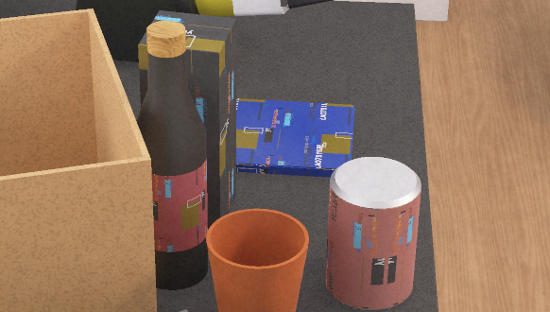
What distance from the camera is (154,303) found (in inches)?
42.62

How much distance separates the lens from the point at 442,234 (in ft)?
8.041

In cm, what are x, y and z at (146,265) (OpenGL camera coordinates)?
(-10.0, -8.5, -106.0)

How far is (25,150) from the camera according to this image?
1.273 metres

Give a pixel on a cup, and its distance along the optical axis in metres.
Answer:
[257, 290], 1.040 metres

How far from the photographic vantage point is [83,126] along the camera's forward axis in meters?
1.276

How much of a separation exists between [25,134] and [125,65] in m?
0.246

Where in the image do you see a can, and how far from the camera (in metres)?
(372,233), 1.087 metres

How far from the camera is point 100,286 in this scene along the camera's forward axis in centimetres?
105.9

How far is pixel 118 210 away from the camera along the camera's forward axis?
1.026 m

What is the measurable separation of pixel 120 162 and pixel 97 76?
0.223 meters

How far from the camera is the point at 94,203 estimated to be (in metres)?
1.017

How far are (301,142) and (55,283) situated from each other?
1.214 ft

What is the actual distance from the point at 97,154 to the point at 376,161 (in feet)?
0.992

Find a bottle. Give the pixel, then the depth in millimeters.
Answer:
[175, 161], 1086 millimeters

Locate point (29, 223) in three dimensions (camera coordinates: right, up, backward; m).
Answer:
(-0.181, -0.050, -1.011)

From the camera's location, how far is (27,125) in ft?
4.132
